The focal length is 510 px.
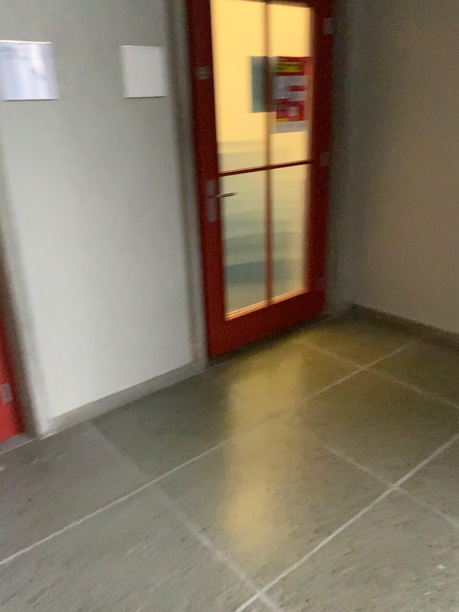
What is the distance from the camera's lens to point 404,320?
11.4ft

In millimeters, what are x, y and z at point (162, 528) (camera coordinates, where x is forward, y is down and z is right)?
(1860, 837, -241)

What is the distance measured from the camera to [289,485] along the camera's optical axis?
6.73 feet

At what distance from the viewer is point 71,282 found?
2.37m

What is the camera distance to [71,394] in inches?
98.7

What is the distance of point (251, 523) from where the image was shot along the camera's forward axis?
1.87 m

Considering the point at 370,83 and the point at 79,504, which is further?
the point at 370,83

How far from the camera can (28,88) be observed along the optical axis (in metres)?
2.04

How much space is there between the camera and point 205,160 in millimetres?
2695

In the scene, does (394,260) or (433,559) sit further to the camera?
(394,260)

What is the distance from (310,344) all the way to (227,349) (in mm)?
551

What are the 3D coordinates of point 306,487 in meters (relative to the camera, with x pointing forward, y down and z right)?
(2.03, 0.75, 0.31)

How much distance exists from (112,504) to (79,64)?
5.92 feet

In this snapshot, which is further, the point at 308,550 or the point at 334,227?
the point at 334,227

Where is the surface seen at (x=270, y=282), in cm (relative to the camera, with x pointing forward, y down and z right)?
(335, -11, 27)

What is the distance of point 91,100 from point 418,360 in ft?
7.43

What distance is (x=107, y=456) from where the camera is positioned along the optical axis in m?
2.26

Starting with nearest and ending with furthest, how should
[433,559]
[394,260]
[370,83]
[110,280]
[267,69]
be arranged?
[433,559]
[110,280]
[267,69]
[370,83]
[394,260]

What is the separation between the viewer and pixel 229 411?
259 cm

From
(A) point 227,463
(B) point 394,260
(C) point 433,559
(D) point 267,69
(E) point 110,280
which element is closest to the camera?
(C) point 433,559

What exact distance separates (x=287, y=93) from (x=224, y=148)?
0.55m

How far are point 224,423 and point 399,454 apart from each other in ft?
2.66

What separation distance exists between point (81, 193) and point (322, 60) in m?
1.80
